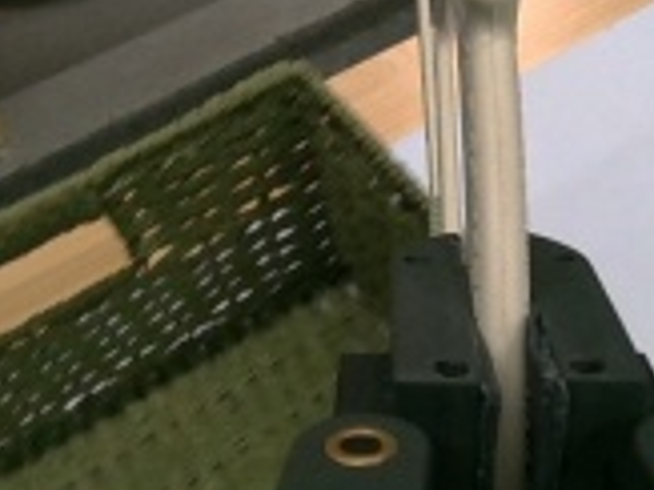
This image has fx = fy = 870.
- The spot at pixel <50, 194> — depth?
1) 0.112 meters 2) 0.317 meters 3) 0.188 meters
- 2) 0.317 meters
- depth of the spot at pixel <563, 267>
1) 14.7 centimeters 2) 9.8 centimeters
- 2) 9.8 centimeters
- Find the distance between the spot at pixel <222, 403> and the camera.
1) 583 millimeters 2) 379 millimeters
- 2) 379 millimeters
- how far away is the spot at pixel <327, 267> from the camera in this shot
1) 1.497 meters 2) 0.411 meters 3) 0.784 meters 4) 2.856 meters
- 2) 0.411 meters
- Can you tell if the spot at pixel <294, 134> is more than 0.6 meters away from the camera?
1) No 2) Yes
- 1) No
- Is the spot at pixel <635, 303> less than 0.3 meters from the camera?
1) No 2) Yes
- 1) No
